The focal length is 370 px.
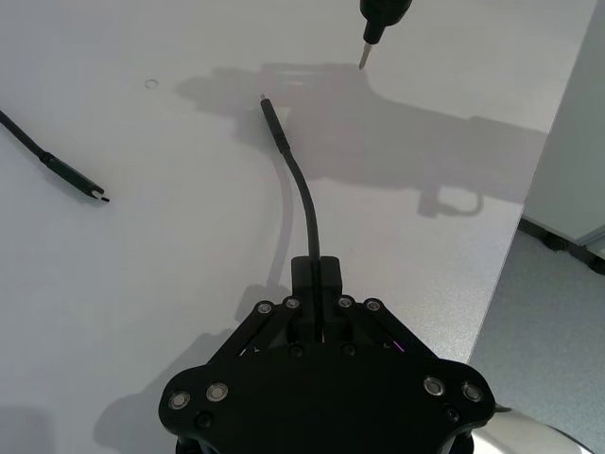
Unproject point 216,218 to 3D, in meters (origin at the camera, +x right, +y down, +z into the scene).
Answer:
(-0.047, -0.005, 0.203)

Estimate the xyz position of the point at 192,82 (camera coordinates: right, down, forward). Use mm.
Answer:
(-73, -98, 249)

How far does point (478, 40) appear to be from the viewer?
317mm

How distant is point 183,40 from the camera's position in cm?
26.8

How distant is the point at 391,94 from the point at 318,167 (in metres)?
0.092

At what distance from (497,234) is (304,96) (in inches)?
6.09

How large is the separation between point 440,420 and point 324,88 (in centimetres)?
22.6

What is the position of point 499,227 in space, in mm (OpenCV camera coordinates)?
(124, -1, 231)

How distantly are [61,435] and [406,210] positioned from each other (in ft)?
0.654

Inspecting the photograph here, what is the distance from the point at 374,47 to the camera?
11.44 inches

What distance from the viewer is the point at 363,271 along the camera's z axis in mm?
202

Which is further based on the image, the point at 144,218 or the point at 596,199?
the point at 596,199

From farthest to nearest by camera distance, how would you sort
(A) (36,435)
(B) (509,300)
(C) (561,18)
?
(B) (509,300)
(C) (561,18)
(A) (36,435)

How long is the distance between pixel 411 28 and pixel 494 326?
1.187 m

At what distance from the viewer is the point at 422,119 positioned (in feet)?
0.859

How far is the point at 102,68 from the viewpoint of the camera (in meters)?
0.245

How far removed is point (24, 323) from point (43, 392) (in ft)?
0.109

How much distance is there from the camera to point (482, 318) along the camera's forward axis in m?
0.202

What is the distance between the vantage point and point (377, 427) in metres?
0.092

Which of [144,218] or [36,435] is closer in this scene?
[36,435]

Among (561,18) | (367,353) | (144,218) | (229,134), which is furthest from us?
(561,18)

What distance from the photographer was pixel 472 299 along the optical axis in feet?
0.673
